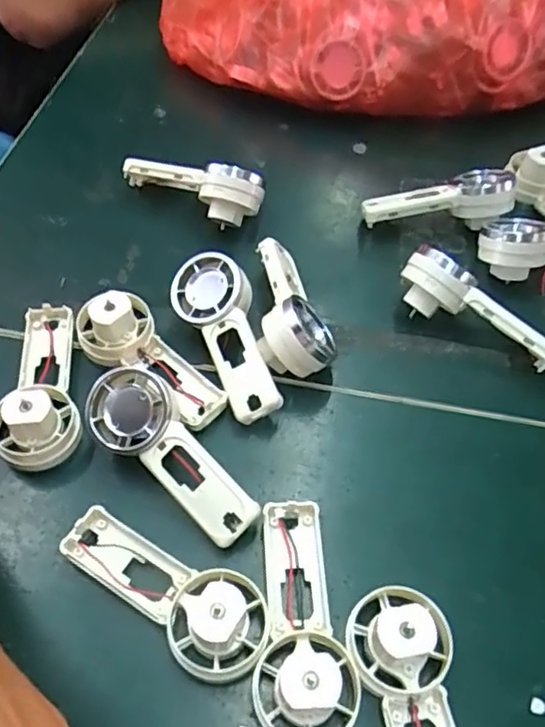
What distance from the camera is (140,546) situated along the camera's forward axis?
0.26 m

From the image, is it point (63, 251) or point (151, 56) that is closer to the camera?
point (63, 251)

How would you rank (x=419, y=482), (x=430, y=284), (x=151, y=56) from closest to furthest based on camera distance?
(x=419, y=482) < (x=430, y=284) < (x=151, y=56)

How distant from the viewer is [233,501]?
26.3 cm

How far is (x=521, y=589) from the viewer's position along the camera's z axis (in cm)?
26.9

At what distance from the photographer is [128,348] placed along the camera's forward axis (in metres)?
0.32

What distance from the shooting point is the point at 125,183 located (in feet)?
1.32

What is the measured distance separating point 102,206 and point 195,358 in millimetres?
146

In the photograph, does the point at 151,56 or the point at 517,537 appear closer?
the point at 517,537

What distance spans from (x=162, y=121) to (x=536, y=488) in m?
0.35

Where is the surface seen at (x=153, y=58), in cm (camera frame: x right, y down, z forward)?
(-9.7, -24.7, 49.9)

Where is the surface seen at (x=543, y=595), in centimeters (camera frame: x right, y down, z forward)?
(11.7, 10.0, 26.7)

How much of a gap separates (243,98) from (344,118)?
0.08 meters

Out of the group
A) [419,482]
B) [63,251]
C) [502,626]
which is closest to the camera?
[502,626]

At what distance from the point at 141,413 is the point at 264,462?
64mm

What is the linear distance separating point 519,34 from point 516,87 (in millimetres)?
37

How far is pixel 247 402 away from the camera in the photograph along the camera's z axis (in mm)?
300

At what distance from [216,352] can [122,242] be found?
4.55 inches

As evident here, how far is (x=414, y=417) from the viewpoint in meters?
0.32

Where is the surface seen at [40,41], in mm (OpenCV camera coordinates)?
(-209, -291, 554)

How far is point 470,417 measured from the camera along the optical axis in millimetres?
318

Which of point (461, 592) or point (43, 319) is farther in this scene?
point (43, 319)

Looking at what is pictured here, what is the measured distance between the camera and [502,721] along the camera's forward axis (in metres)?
0.23
